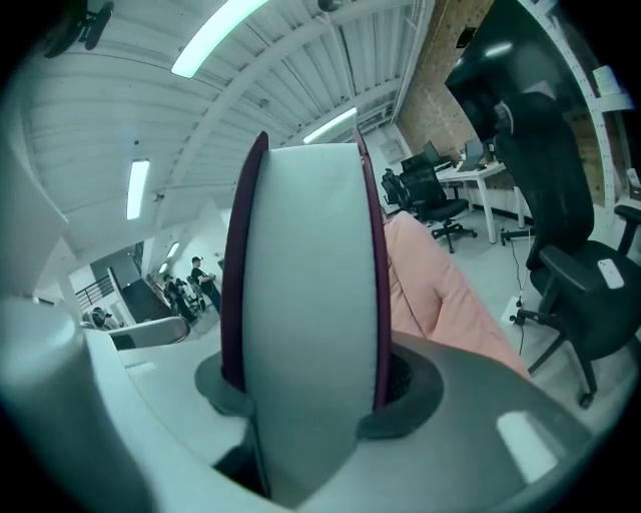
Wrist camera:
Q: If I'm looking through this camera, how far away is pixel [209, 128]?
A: roughly 133 centimeters
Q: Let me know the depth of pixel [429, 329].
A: roughly 37 centimeters
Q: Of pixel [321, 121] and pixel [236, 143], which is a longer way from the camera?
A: pixel [321, 121]
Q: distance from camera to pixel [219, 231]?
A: roughly 344 centimeters
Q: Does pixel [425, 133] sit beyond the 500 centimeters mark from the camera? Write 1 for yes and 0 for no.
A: 0
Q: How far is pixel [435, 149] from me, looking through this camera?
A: roughly 181 centimeters
